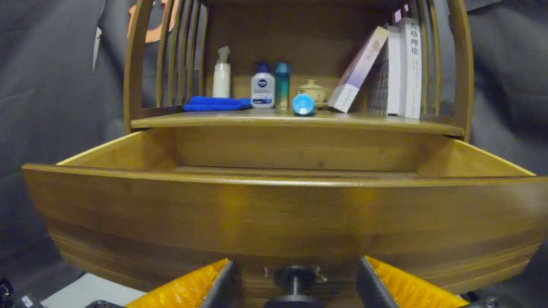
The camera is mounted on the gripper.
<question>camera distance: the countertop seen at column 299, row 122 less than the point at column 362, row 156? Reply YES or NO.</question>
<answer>YES</answer>
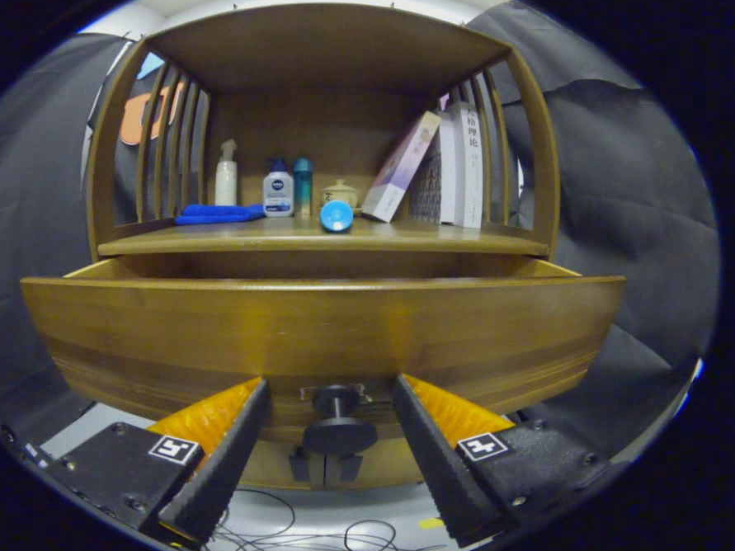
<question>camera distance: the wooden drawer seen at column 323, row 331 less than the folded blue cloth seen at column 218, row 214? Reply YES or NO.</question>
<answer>YES</answer>
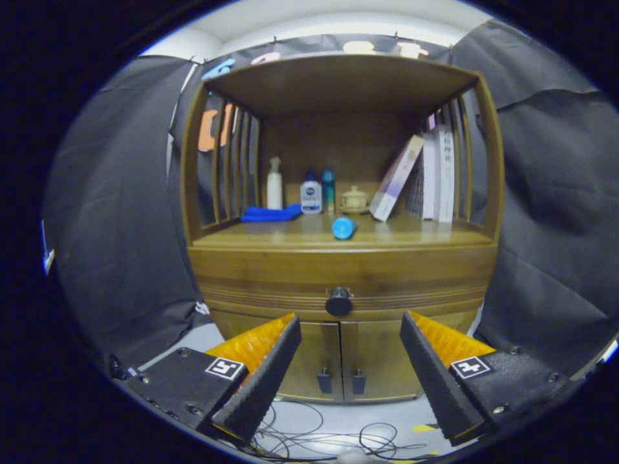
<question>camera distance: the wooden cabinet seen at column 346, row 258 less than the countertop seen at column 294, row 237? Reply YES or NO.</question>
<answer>YES</answer>
